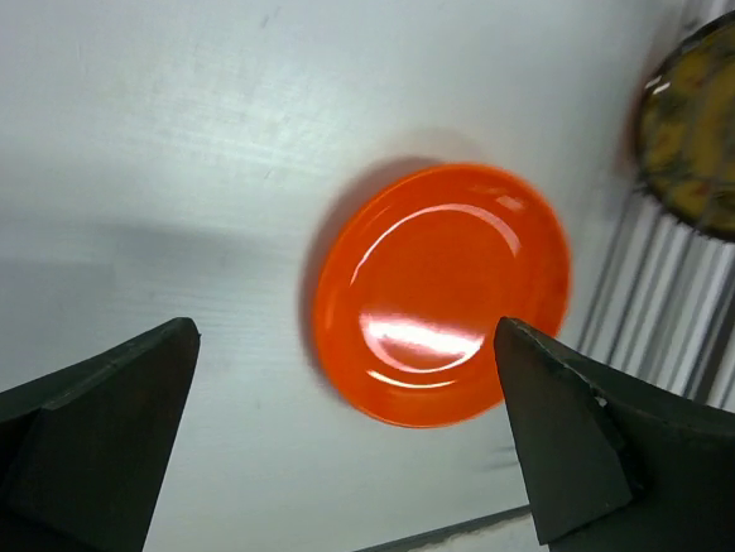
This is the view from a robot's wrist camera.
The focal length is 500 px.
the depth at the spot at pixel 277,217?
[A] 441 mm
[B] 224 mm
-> [B]
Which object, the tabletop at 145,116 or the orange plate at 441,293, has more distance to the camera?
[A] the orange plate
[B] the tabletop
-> [A]
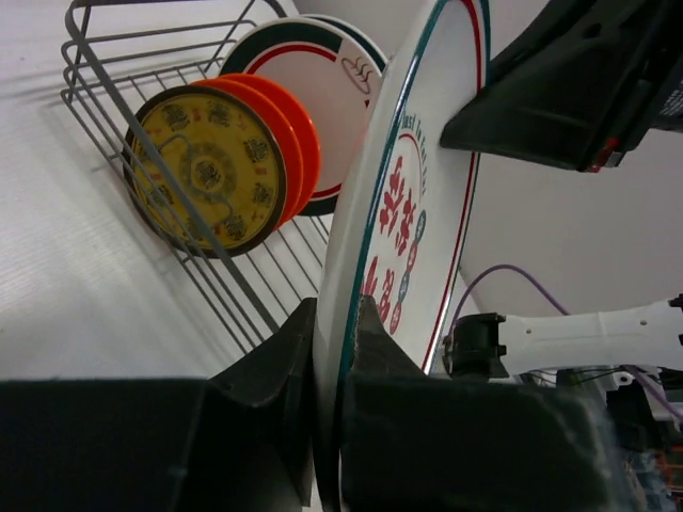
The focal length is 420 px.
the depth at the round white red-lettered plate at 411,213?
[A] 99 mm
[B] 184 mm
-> [B]
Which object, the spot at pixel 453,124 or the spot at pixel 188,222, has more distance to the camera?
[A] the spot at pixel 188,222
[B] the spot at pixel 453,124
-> [A]
